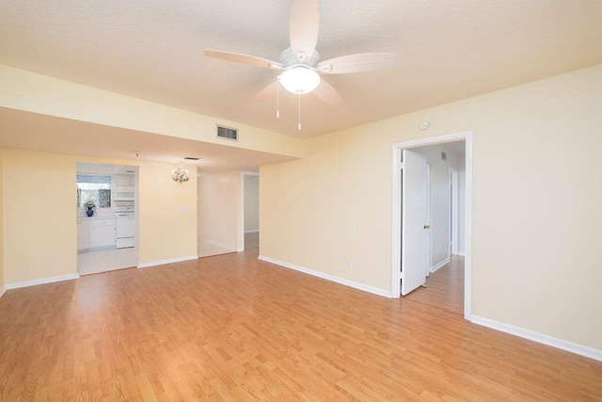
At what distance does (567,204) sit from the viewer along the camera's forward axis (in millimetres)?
2164

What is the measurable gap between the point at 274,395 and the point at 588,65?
12.5ft

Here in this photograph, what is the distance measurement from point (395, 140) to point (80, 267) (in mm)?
6533

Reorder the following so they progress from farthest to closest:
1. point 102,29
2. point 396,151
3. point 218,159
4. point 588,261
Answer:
1. point 218,159
2. point 396,151
3. point 588,261
4. point 102,29

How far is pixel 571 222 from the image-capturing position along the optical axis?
2150 mm

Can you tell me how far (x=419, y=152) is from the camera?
3.81 meters

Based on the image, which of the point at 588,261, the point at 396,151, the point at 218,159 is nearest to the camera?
the point at 588,261

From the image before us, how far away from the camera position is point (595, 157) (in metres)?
2.04

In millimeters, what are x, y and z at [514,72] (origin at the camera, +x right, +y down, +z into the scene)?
(1978, -1182, 2133)

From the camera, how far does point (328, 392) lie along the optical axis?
172cm

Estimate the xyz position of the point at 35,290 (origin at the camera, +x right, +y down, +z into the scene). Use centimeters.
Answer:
(-418, 141, 363)

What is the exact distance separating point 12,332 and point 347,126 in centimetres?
478

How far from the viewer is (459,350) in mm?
2189

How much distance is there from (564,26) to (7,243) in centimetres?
703

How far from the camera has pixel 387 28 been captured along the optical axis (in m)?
1.56

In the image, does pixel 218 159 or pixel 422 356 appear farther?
pixel 218 159

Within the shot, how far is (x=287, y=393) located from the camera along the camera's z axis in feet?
5.62

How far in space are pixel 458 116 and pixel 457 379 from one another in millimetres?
2684

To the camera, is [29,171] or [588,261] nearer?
[588,261]

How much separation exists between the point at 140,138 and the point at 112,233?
5141 mm

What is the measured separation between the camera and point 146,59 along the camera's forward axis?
1905 mm

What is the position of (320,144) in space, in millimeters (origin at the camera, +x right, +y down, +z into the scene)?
(355, -1040, 4254)
